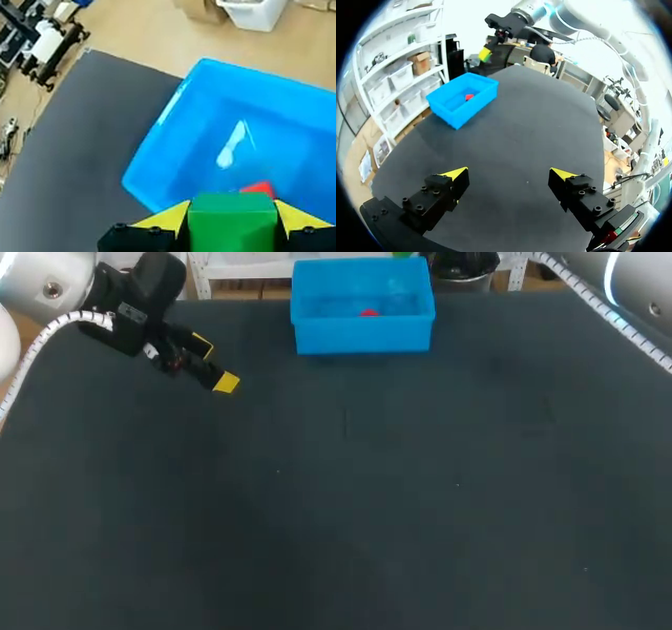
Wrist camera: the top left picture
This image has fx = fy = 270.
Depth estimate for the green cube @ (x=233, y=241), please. 3.8in
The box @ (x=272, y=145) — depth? 10.9in
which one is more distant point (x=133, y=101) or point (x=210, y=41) point (x=210, y=41)
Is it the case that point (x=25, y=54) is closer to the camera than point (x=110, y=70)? no
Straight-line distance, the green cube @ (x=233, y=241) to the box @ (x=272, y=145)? 8.0in
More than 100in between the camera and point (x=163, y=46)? no
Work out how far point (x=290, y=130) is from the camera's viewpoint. 10.7in
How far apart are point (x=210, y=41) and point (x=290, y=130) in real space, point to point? 49.6in
